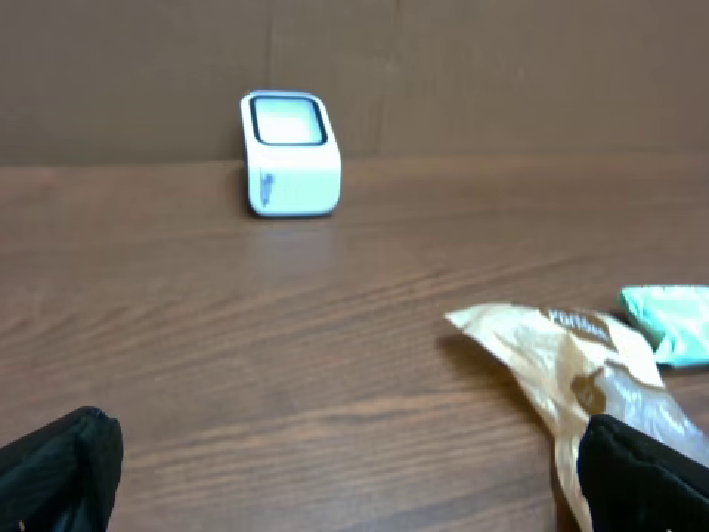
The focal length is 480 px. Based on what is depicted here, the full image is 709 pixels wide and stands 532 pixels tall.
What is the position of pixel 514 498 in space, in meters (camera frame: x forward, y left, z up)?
(0.261, -0.087, -0.127)

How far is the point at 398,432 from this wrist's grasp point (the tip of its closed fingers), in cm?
20.4

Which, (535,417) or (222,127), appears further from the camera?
(222,127)

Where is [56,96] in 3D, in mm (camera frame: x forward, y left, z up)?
(479, 303, 172)

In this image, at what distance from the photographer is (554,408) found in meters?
0.29

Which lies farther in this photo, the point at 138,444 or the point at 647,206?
the point at 647,206

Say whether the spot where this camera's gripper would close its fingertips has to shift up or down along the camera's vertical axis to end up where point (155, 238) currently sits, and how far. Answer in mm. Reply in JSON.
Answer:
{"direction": "up", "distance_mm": 58}

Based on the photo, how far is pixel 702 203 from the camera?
2.088ft

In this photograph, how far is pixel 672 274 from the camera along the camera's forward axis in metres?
0.48

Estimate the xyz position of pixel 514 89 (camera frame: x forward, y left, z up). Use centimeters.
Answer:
(64.7, -21.5, 23.7)

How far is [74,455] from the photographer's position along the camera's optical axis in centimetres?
8.1

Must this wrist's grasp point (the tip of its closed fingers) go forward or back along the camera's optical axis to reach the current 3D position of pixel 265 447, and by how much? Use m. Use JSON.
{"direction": "forward", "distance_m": 0.171}

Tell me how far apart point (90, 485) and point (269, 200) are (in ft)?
1.26

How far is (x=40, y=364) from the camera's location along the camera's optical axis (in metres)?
0.29

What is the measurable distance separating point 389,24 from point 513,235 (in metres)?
0.28

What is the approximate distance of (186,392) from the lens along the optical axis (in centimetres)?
29.0

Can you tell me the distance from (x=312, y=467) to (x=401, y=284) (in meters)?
0.19

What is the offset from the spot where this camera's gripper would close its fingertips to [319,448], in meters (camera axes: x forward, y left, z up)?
(0.176, 0.017, -0.069)

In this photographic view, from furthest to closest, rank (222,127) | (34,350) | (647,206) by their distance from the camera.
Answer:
(647,206), (222,127), (34,350)

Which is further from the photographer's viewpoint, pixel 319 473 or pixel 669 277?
pixel 669 277

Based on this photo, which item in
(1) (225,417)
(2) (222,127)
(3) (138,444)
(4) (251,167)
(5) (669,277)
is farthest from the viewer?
(2) (222,127)

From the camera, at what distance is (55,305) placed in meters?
0.34

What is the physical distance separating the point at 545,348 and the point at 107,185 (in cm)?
44.0

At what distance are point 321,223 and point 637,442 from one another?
0.41 meters

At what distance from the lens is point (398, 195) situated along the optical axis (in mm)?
545

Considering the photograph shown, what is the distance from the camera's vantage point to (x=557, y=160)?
2.307 feet

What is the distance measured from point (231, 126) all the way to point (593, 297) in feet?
1.38
